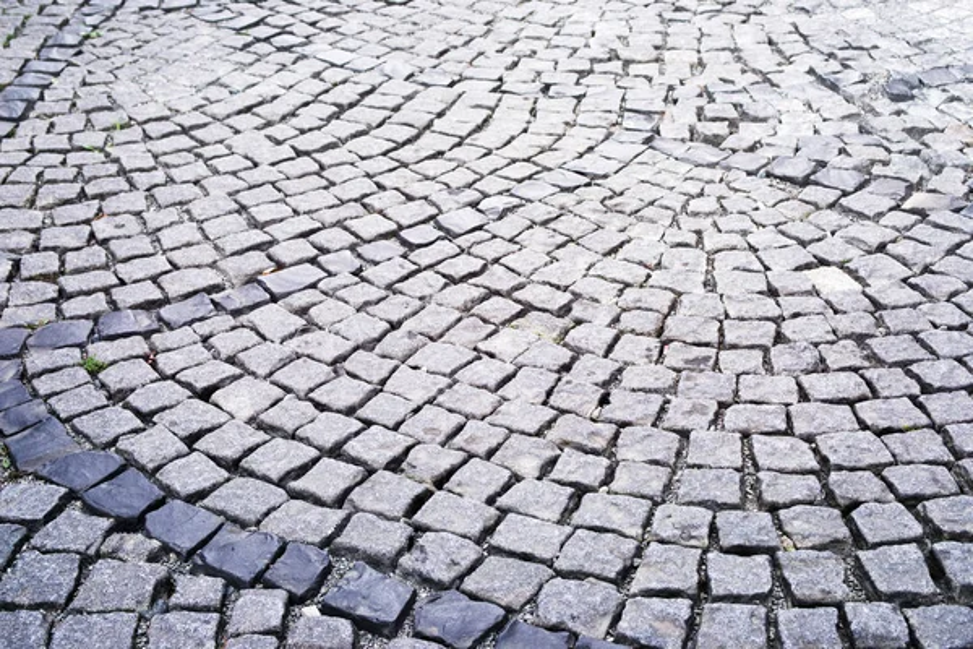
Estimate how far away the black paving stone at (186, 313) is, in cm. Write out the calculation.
Edge pixels: (162, 320), (212, 302)
Real size ≈ 24.7 cm
Size in the image = √((212 - 162)² + (320 - 302)²) = 53 px
Focal length ≈ 1010 px
Depth = focal length × real size / size in the image = 1010 × 24.7 / 53 = 470.7 cm
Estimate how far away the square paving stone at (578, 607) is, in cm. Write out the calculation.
Edge pixels: (538, 594), (618, 613)
Real size ≈ 26.5 cm
Size in the image = √((618 - 538)² + (613 - 594)²) = 82 px
Depth = focal length × real size / size in the image = 1010 × 26.5 / 82 = 326.4 cm
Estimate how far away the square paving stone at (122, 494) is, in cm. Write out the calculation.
Edge pixels: (81, 497), (163, 493)
Real size ≈ 29.9 cm
Size in the image = √((163 - 81)² + (497 - 493)²) = 82 px
Depth = focal length × real size / size in the image = 1010 × 29.9 / 82 = 368.3 cm
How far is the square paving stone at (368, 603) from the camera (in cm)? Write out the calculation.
Edge pixels: (335, 584), (405, 617)
Real size ≈ 25.2 cm
Size in the image = √((405 - 335)² + (617 - 584)²) = 77 px
Depth = focal length × real size / size in the image = 1010 × 25.2 / 77 = 330.5 cm
